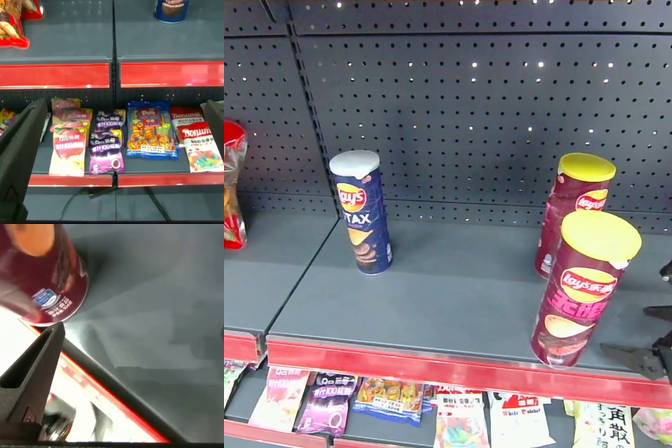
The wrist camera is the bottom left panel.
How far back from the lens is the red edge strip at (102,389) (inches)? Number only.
5.9
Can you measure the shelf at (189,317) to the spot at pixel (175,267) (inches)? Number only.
1.7
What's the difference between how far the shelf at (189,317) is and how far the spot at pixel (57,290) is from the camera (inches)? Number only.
0.9
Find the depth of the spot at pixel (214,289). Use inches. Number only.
6.0
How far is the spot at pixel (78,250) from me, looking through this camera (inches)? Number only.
6.7
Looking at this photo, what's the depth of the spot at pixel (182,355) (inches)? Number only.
5.7
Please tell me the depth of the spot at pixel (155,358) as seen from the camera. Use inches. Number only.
5.8
